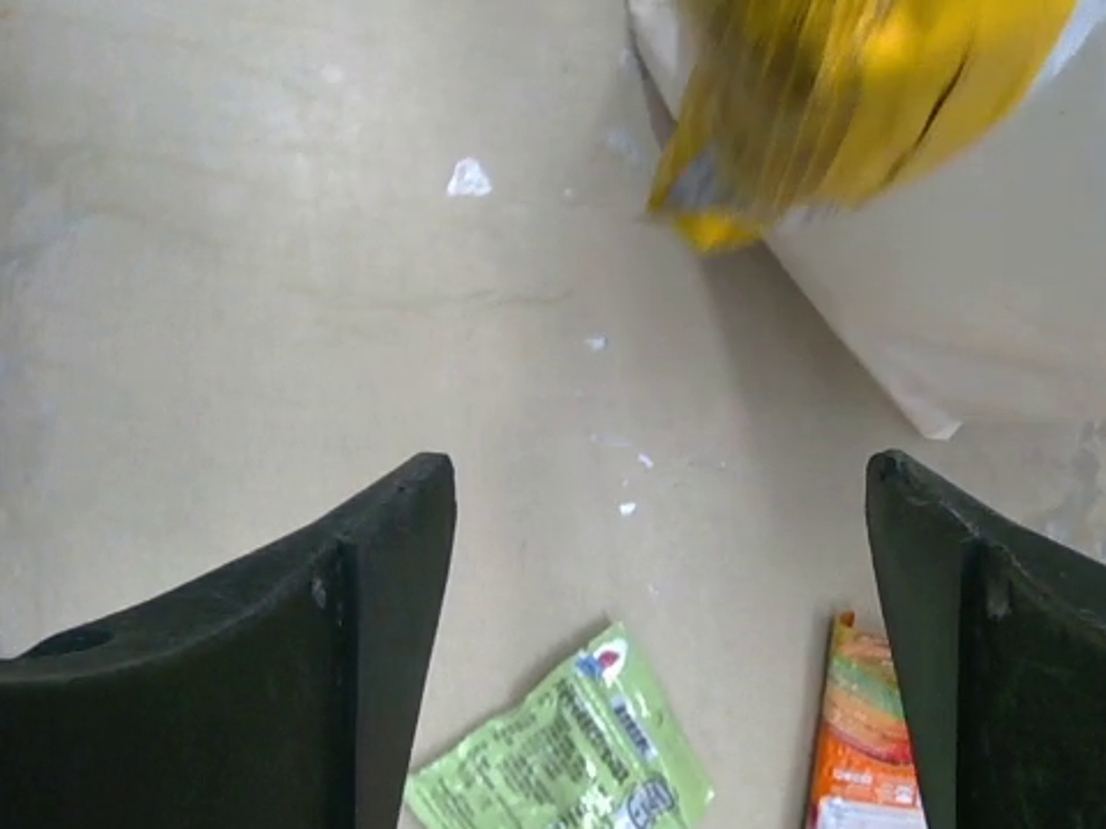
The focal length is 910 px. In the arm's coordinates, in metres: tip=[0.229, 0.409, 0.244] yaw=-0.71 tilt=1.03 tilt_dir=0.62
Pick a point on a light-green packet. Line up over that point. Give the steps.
Light-green packet: at (587, 774)
Going straight down, the gripper lands at: (448, 462)
Error right in the picture ≈ 0.056 m
Error up in the picture ≈ -0.125 m
Picture right, in the arm's axes = (cos(yaw), sin(yaw)) = (cos(-0.71), sin(-0.71)) = (0.758, -0.652)
Picture up, in the arm's axes = (-sin(yaw), cos(yaw)) = (0.652, 0.758)
Move = error right * picture right + error up * picture up = 0.056 * (0.758, -0.652) + (-0.125) * (0.652, 0.758) = (-0.039, -0.131) m
New position = tip + move = (0.229, 0.409) + (-0.039, -0.131) = (0.190, 0.278) m
Length of the move = sqrt((-0.039)^2 + (-0.131)^2) = 0.137 m
Lined up to begin with (within 0.02 m)? 0.137 >= 0.02, so no
